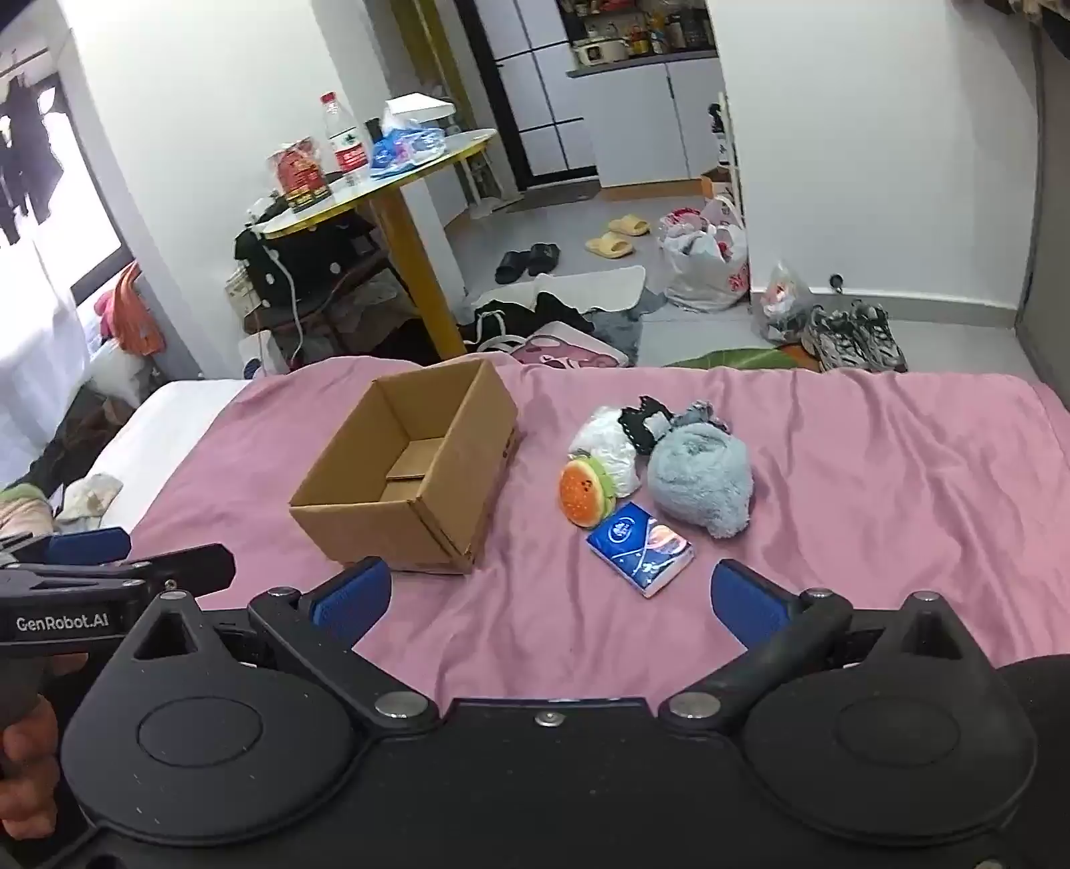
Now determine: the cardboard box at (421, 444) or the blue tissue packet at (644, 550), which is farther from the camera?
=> the cardboard box
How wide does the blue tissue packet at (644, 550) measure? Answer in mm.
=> around 50 mm
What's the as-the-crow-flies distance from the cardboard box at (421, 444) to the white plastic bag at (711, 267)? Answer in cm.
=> around 105.9 cm
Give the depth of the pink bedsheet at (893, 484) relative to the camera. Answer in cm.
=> around 34.2 cm
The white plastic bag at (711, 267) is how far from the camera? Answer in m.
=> around 1.287 m
